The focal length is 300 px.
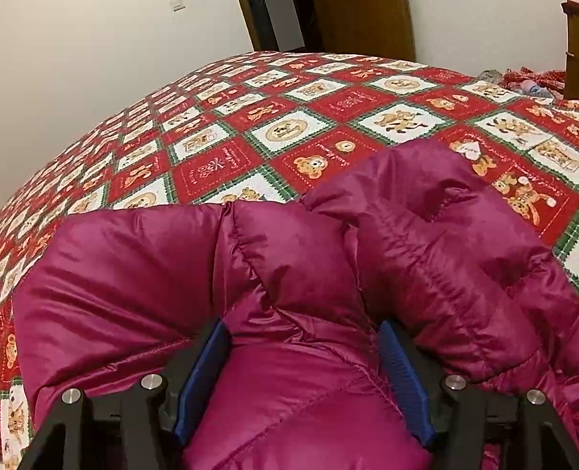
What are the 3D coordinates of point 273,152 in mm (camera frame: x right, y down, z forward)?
(-15, -79, 274)

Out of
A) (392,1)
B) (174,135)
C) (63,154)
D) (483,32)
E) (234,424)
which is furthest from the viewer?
(392,1)

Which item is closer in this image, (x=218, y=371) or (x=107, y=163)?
(x=218, y=371)

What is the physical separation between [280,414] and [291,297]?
42mm

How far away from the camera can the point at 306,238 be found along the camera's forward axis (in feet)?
0.354

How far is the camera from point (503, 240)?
8.4 cm

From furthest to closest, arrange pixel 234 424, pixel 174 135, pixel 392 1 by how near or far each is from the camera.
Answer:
1. pixel 392 1
2. pixel 174 135
3. pixel 234 424

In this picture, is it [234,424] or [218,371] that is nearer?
[234,424]

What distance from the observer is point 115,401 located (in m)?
0.065

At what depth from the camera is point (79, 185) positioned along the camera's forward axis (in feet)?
1.372

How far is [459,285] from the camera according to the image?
7.6cm

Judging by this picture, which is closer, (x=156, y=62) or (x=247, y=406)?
(x=247, y=406)

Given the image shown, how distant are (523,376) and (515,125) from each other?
10.76 inches

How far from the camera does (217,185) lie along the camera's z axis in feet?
0.843

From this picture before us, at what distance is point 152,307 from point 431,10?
216.8cm

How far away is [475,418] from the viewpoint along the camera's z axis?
2.01 inches

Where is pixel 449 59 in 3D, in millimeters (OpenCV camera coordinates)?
(1046, -1191, 1505)

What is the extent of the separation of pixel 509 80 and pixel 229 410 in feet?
5.909

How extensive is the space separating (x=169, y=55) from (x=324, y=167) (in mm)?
1928

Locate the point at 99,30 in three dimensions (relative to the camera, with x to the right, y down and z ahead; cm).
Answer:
(-118.5, -127.4, 120.8)

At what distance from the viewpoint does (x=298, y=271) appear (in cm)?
10.3

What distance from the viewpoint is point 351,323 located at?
0.343 ft

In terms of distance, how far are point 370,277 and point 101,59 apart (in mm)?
2052
